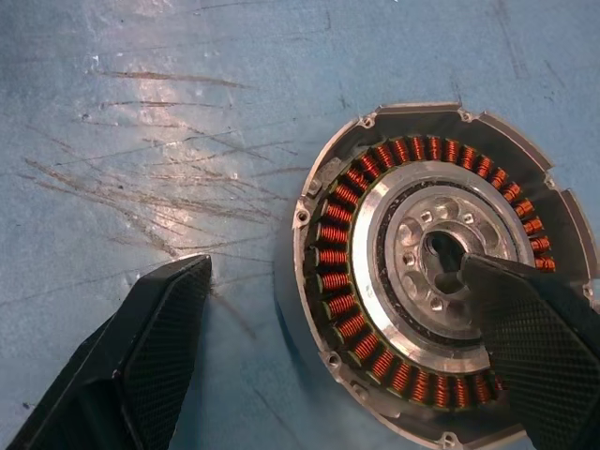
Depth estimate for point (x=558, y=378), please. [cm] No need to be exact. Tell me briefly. Point (x=558, y=378) sits 7 centimetres from the camera.
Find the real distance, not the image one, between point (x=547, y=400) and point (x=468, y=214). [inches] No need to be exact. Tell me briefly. The straight-line distance between point (x=547, y=400) and point (x=468, y=214) is 2 inches.
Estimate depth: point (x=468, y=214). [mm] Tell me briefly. Seen from the camera, point (x=468, y=214) lies at a depth of 114 millimetres.
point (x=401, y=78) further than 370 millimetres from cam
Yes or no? No.
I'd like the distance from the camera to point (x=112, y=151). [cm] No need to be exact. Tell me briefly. In camera coordinates, point (x=112, y=151) has a depth of 12 centimetres.
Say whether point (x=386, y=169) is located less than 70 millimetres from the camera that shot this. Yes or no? No.
